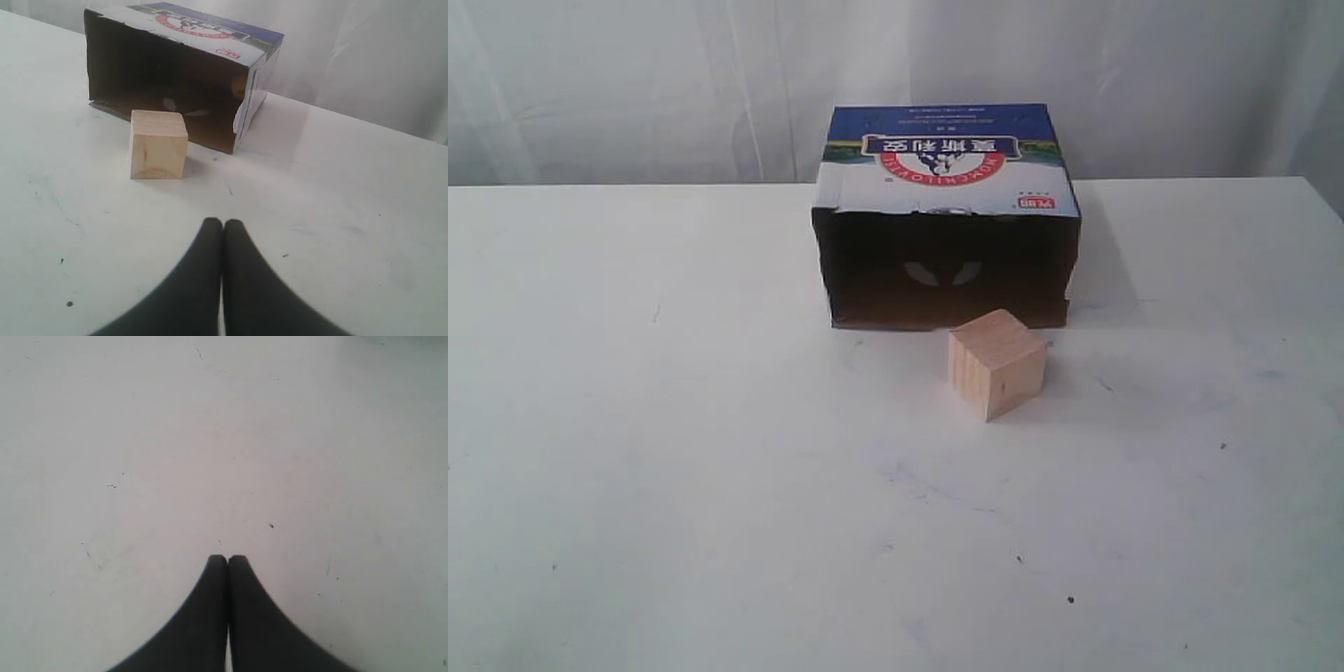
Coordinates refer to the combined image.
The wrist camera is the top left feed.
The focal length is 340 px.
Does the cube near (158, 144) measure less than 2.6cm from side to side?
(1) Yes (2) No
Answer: (2)
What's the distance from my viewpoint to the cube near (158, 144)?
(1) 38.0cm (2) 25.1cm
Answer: (1)
